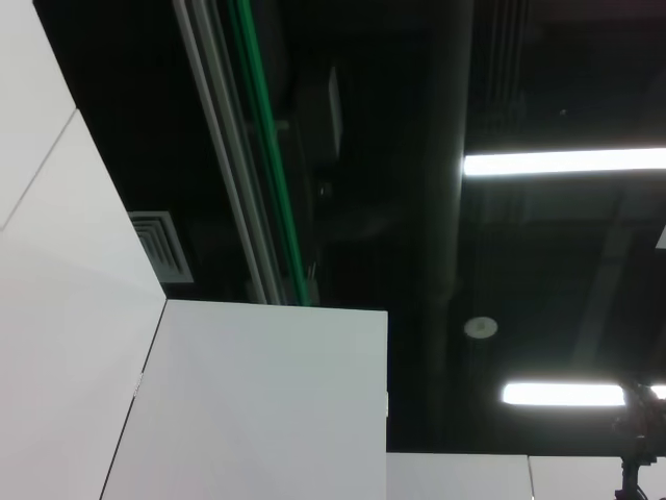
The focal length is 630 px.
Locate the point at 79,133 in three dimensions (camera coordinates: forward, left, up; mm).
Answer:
(820, 316, 153)

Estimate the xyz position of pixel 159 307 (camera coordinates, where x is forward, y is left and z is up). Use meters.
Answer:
(1.042, 0.273, -0.090)

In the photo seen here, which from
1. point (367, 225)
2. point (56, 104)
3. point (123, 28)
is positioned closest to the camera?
point (56, 104)

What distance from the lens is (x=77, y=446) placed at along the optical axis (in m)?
0.752

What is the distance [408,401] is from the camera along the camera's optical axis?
4.107 m

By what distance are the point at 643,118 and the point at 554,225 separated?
0.734 m

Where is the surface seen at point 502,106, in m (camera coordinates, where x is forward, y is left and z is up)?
(2.648, -0.730, 0.607)

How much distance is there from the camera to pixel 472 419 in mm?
4262

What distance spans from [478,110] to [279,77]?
0.839 metres

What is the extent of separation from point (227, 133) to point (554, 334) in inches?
93.46

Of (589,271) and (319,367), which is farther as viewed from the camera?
(589,271)

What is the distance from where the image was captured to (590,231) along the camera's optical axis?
325.5 cm

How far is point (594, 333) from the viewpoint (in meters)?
3.760

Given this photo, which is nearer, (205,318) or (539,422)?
(205,318)

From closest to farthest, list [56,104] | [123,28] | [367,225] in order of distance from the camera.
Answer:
[56,104] < [123,28] < [367,225]

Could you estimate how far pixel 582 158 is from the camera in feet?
9.062

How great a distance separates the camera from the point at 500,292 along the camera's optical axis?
3569mm

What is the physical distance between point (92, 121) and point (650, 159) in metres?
2.315

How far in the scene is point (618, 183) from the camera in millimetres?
3043

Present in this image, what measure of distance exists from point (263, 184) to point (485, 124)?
3.210 ft

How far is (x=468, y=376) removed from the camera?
4073mm

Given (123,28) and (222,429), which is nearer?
(222,429)

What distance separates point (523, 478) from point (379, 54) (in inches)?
67.41
